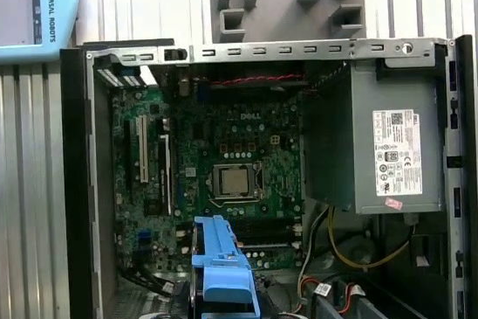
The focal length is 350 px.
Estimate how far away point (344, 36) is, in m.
0.444
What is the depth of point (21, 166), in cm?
47.1
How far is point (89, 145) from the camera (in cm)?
30.1
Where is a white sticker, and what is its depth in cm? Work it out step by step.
Position in the image: (395, 126)
Edges: (395, 110), (399, 194)
Size in pixels = sqrt((399 - 395)^2 + (194 - 110)^2) = 84 px
Real size: about 7.6 cm
Depth = focal length * real size / size in pixels = 350 * 7.6 / 84 = 31.7 cm
